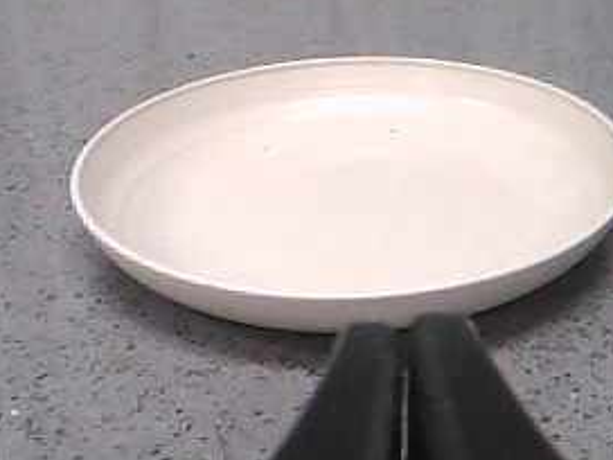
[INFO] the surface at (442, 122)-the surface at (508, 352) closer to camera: The surface at (508, 352).
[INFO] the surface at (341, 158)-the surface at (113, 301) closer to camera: The surface at (113, 301).
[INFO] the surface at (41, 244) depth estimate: 41.3 cm.
